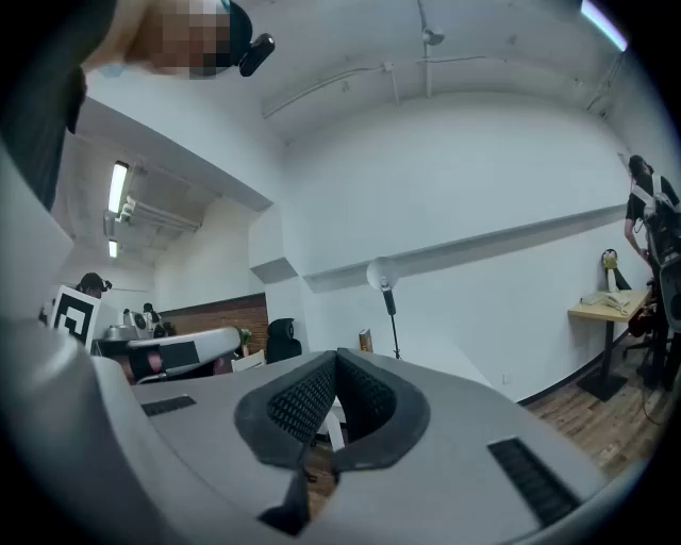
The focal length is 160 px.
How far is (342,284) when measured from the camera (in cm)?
134.0

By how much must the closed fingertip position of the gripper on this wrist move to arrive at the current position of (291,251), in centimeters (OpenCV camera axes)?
(-38.1, -19.9, 113.9)

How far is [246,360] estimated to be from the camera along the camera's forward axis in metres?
1.184

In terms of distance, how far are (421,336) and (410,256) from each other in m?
0.614

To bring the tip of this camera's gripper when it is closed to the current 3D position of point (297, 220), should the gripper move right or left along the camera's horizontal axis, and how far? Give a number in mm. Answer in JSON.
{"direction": "left", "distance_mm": 377}

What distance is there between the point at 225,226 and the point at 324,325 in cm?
195.3

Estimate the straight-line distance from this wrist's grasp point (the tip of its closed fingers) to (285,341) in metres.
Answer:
1.144

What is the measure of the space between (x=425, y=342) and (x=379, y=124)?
198.3 cm

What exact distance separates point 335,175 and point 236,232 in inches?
56.02

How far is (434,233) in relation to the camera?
38.67 inches

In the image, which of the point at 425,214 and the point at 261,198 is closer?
the point at 425,214

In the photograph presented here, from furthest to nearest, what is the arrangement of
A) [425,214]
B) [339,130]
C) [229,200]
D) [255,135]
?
[229,200]
[339,130]
[255,135]
[425,214]

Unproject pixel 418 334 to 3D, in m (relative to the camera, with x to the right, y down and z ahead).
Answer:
(0.581, 0.477, 1.074)

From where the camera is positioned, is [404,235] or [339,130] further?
[339,130]

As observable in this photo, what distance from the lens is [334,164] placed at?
1.340 meters

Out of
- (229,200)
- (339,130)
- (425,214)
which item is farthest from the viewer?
(229,200)

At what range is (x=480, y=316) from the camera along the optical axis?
36.46 inches

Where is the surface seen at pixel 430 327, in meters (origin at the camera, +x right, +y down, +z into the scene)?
(0.661, 0.418, 1.052)

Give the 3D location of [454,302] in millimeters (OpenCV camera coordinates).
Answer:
(832, 237, 1012)

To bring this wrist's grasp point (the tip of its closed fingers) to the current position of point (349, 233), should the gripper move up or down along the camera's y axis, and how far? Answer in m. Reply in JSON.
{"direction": "up", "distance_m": 0.330}

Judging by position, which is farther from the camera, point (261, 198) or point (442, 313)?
point (261, 198)

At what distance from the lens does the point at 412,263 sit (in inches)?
45.70

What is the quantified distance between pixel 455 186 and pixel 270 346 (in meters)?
1.900

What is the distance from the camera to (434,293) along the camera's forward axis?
1075mm

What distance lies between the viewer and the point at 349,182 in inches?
49.54

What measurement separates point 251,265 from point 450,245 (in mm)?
1617

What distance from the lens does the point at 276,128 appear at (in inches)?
55.09
